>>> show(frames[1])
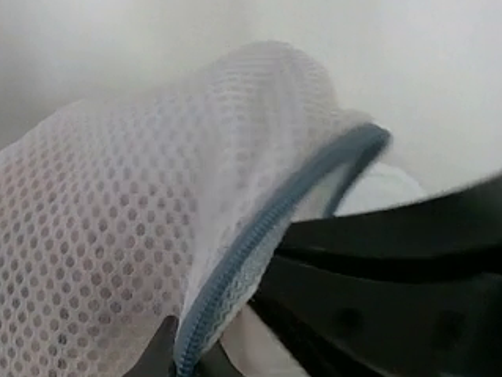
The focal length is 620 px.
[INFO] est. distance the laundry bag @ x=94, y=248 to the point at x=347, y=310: 6 cm.
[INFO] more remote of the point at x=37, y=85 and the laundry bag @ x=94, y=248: The point at x=37, y=85.
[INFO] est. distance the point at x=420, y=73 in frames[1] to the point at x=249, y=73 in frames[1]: 23 cm.
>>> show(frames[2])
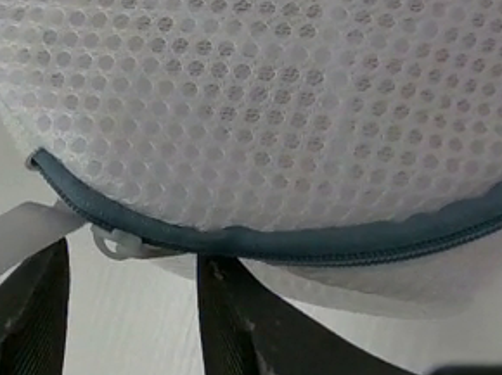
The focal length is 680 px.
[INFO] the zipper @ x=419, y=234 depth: 12 cm.
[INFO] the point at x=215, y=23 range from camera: 12 cm.
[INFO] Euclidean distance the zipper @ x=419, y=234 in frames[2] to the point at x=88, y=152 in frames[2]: 6 cm.
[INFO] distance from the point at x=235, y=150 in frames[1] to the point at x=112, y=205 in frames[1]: 4 cm.
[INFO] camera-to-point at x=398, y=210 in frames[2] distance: 12 cm.
